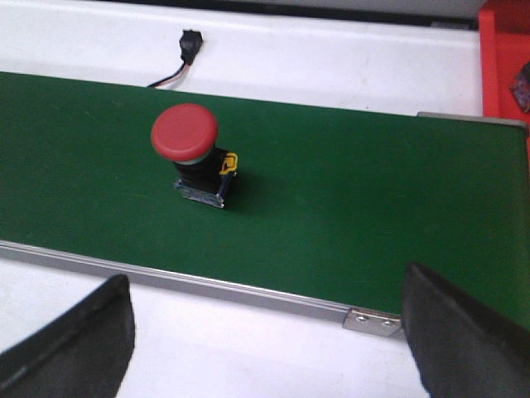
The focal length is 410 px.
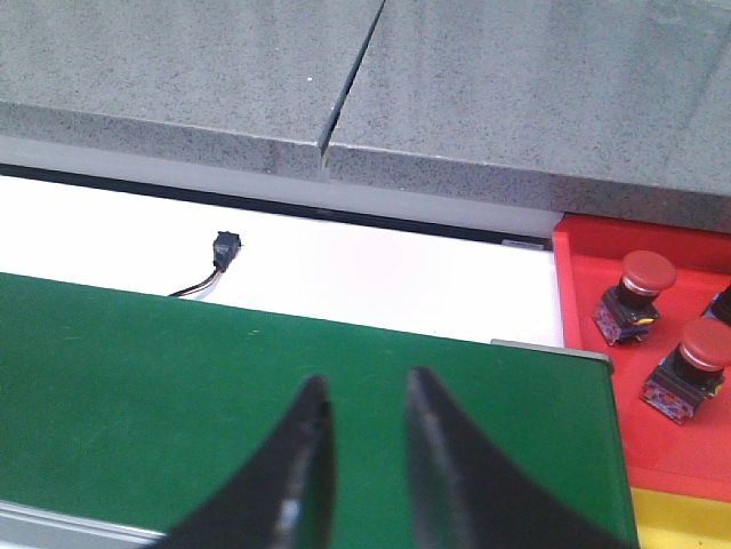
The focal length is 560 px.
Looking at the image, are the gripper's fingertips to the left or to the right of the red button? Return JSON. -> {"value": "left"}
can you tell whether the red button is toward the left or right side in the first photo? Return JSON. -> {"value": "left"}
